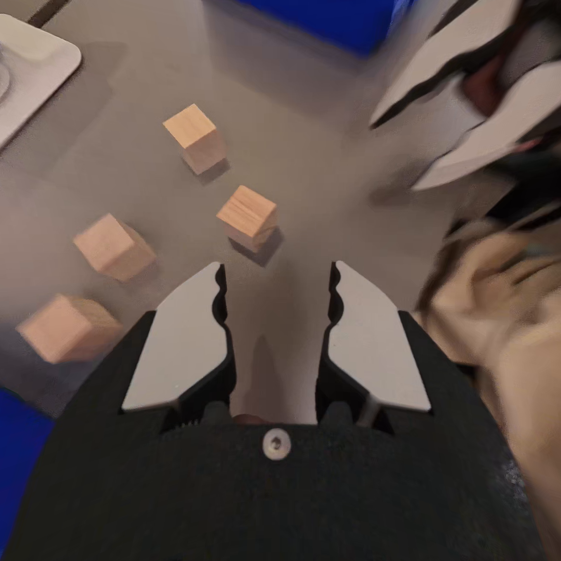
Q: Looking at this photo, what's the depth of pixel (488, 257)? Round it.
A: 31 centimeters.
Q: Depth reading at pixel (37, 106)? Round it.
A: 28 centimeters.
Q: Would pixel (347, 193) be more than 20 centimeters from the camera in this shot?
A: Yep.
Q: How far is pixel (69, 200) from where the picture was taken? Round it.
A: 25 centimeters.
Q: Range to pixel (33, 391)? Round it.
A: 21 centimeters.
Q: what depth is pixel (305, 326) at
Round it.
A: 22 centimeters.
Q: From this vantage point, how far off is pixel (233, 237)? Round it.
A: 23 centimeters.
